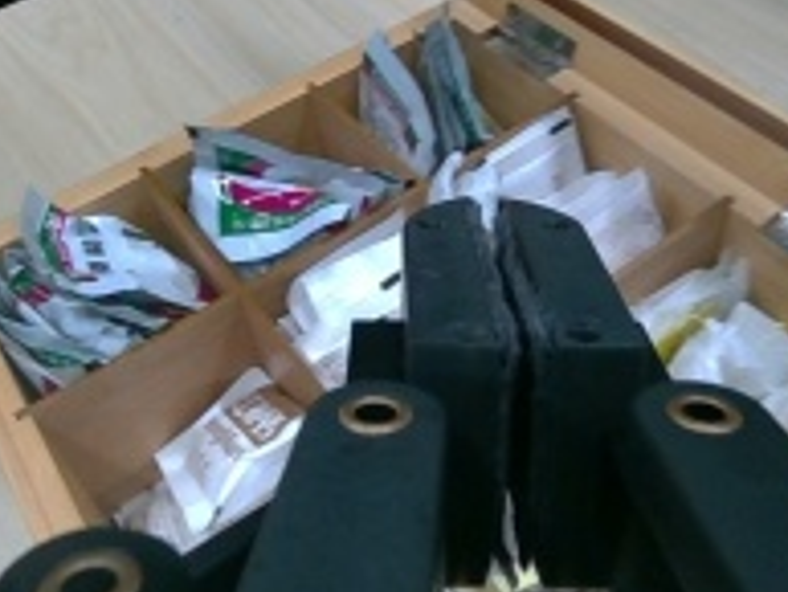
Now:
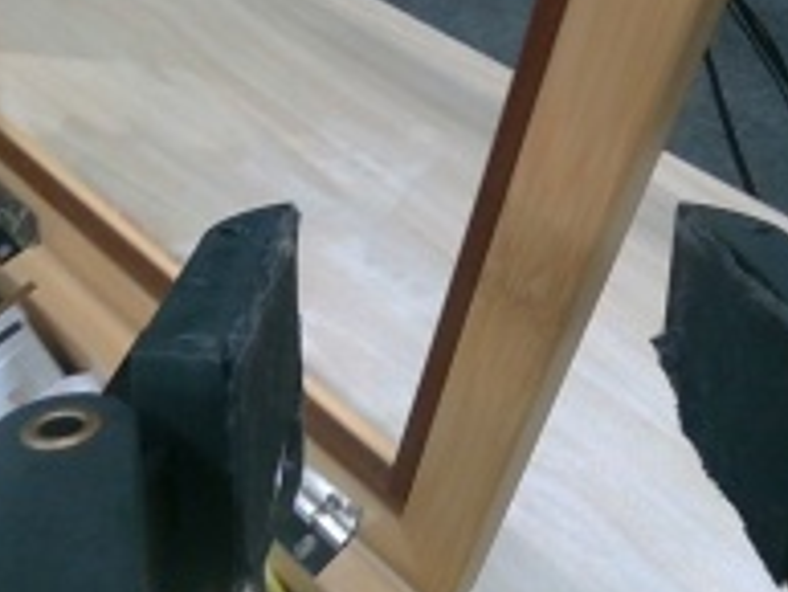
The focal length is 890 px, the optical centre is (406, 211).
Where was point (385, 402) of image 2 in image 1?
out of view
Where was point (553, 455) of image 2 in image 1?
out of view
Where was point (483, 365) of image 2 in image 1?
out of view
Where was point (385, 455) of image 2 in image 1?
out of view
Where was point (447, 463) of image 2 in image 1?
out of view
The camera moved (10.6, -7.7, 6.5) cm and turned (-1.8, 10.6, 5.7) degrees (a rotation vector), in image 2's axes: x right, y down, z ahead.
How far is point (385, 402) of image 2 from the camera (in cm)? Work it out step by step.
In image 1: out of view, so can't triangulate
Estimated depth ~ 20.4 cm
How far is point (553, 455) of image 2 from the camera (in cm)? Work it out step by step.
In image 1: out of view, so can't triangulate
Estimated depth ~ 30.4 cm
